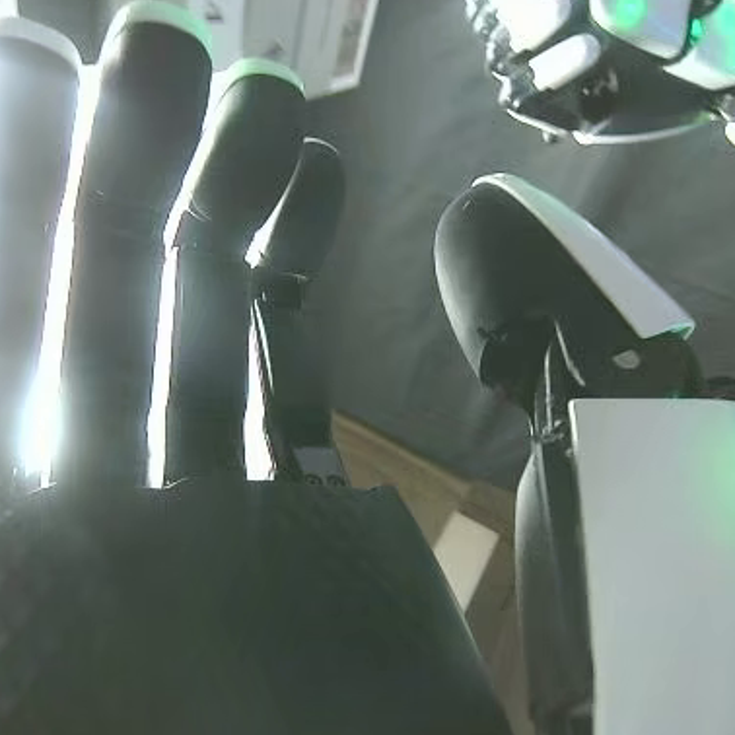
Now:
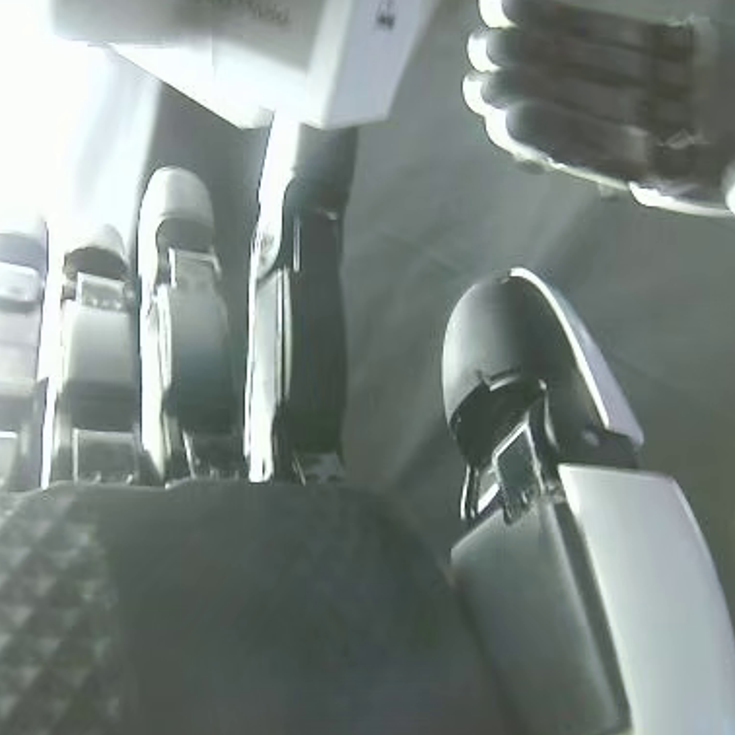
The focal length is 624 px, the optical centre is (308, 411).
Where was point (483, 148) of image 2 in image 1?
[511, 105]
